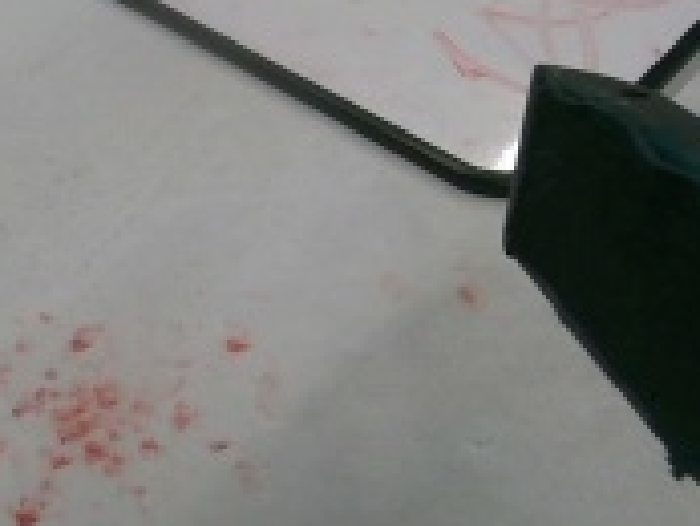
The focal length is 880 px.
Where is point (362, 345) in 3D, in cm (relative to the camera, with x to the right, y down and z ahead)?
(0.1, 1.6, 17.5)

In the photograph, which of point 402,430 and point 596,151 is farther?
point 402,430

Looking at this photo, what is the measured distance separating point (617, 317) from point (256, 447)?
8.2 centimetres

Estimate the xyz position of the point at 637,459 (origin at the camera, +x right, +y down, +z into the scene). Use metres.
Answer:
(0.045, 0.032, 0.161)

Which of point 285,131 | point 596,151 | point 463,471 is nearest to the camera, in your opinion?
point 596,151

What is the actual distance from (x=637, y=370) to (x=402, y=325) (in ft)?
0.265

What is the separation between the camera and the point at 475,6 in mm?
224

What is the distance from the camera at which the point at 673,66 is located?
0.684ft

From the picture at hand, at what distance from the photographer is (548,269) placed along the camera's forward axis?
0.112m

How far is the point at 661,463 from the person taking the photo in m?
0.161

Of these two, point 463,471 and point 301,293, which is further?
point 301,293

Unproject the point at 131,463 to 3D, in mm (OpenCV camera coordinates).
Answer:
(-41, 37, 163)

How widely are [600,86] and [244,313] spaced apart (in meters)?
0.093

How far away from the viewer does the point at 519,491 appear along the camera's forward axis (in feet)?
0.521

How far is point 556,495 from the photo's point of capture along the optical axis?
6.23 inches

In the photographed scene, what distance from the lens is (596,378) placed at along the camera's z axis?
0.169 metres

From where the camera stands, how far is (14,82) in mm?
227

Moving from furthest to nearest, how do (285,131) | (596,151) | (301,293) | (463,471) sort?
1. (285,131)
2. (301,293)
3. (463,471)
4. (596,151)

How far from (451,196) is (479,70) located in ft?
0.116

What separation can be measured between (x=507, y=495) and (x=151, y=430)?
0.208ft

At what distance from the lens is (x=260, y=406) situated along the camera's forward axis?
0.169m

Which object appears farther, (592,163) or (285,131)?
(285,131)
